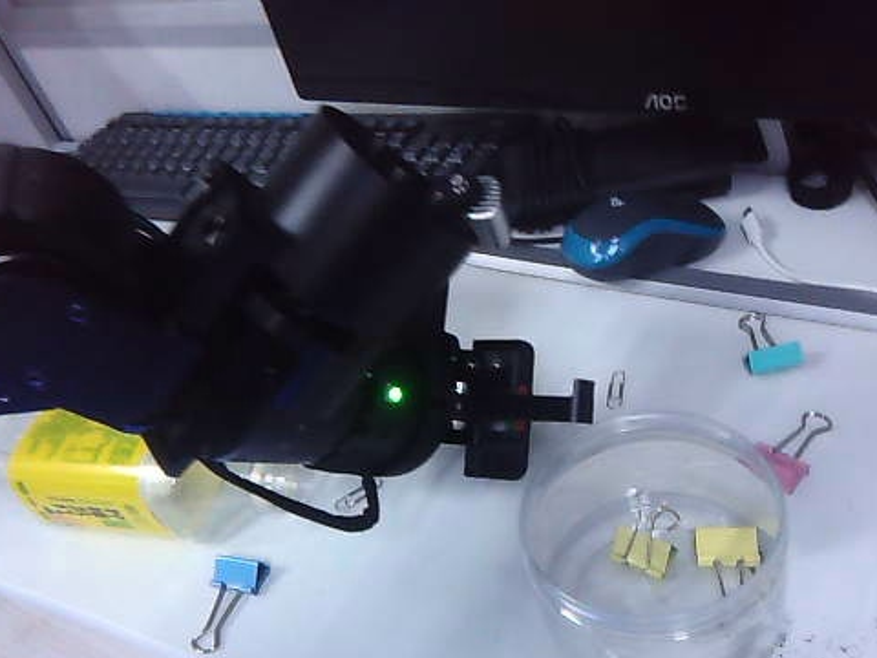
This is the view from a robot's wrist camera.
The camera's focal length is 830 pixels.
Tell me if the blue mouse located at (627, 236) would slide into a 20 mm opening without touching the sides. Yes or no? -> no
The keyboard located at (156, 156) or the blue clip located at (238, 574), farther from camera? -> Of the two, the keyboard located at (156, 156) and the blue clip located at (238, 574), the farther is the keyboard.
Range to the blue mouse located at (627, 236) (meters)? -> In camera coordinates, the blue mouse located at (627, 236) has a depth of 0.468 m.
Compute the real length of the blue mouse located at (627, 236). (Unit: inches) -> The longest visible dimension of the blue mouse located at (627, 236) is 3.7 in.
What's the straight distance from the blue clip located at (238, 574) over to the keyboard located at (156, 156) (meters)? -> The actual distance between the blue clip located at (238, 574) and the keyboard located at (156, 156) is close to 0.462 m.
